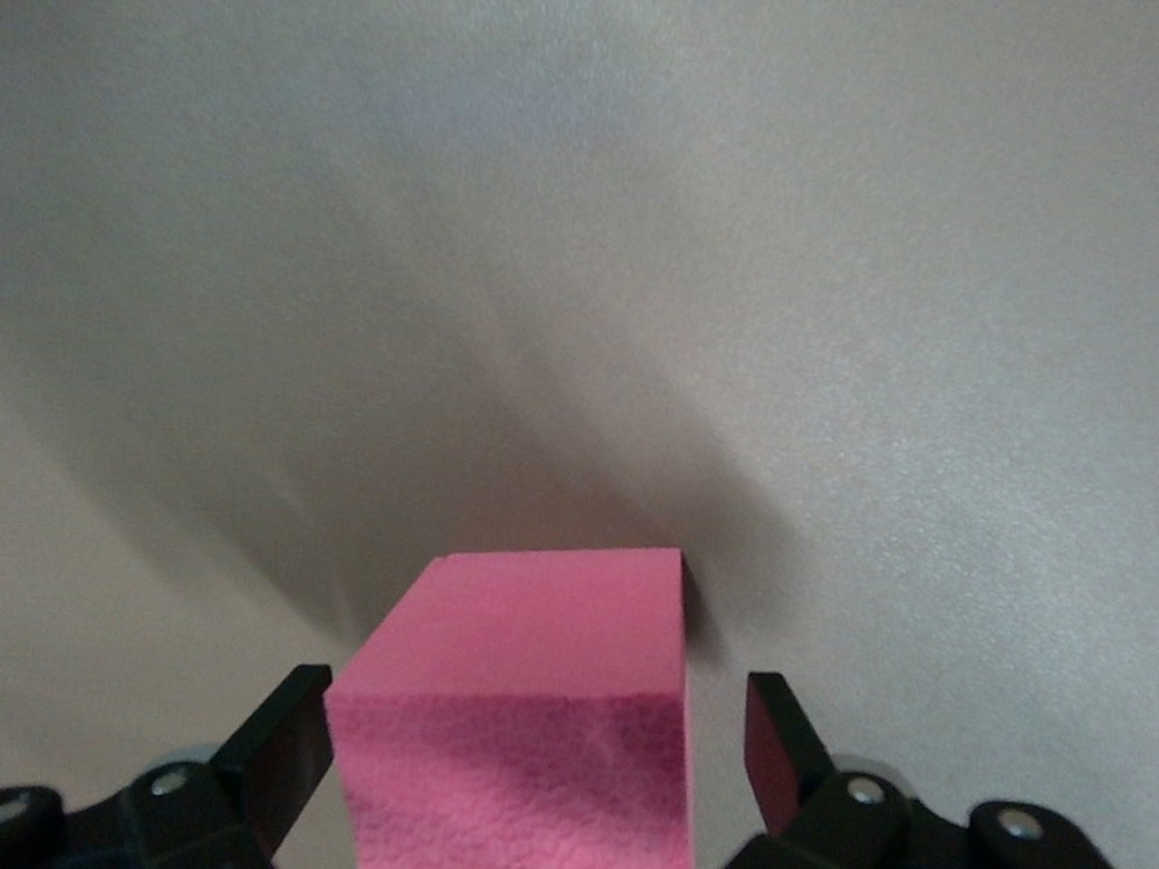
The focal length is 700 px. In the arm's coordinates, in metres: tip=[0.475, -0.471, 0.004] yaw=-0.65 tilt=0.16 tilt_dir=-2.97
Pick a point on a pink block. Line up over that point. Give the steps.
Pink block: pixel (527, 725)
Going straight down, the gripper lands at: (549, 681)
Offset right in the image ≈ 0.007 m, ignoring height (the point only appears left of the landing spot because of the viewpoint)
Offset up in the image ≈ 0.028 m, ignoring height (the point only appears below the landing spot because of the viewpoint)
Image right, in the arm's axes = (cos(yaw), sin(yaw)) = (cos(-0.65), sin(-0.65)) = (0.796, -0.605)
Image up, in the arm's axes = (-sin(yaw), cos(yaw)) = (0.605, 0.796)
Move = offset right · image right + offset up · image up = 0.007 · (0.796, -0.605) + 0.028 · (0.605, 0.796) = (0.023, 0.018) m
Goal = tip + move = (0.475, -0.471) + (0.023, 0.018) = (0.498, -0.453) m
Distance to move = √(0.023² + 0.018²) = 0.029 m
Lined up before moving (within 0.02 m)? 0.029 ≥ 0.02, so no
